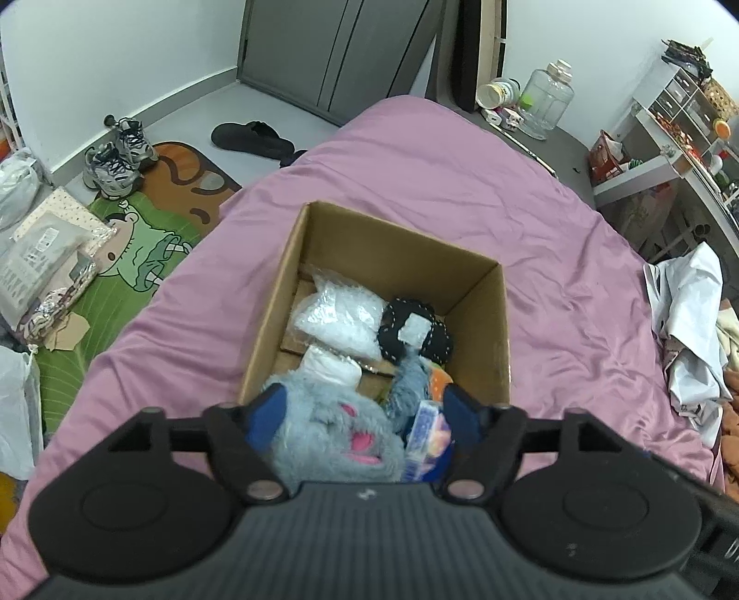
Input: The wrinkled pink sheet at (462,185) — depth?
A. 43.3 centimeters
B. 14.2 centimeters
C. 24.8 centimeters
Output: A
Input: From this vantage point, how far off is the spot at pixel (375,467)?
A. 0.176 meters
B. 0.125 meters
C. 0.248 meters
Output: A
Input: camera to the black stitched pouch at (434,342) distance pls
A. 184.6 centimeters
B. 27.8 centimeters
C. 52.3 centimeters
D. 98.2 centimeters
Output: B
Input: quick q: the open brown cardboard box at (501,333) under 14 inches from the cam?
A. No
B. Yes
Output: B
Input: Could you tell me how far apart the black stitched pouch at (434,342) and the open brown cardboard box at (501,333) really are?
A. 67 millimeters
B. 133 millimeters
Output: A
